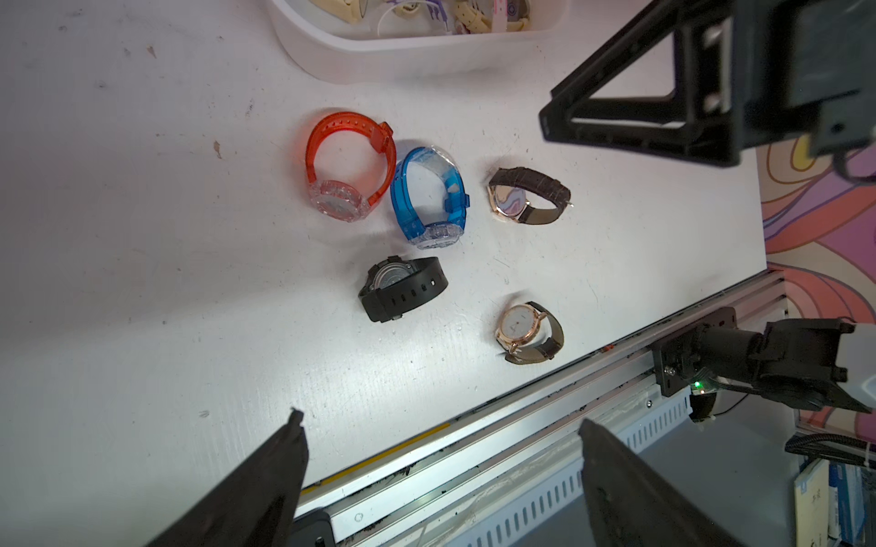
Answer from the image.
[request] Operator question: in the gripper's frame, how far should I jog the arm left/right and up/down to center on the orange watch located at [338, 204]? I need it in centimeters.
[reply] 7.0 centimeters left, 2.9 centimeters up.
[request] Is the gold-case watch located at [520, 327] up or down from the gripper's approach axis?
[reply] Down.
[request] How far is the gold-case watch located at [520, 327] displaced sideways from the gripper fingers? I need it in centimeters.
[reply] 7.4 centimeters right.
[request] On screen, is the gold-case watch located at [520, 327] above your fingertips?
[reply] Yes.
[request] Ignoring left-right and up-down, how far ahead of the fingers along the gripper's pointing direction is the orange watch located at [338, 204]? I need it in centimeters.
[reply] 14.6 centimeters.
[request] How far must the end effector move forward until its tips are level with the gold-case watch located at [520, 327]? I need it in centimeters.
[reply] 16.4 centimeters.
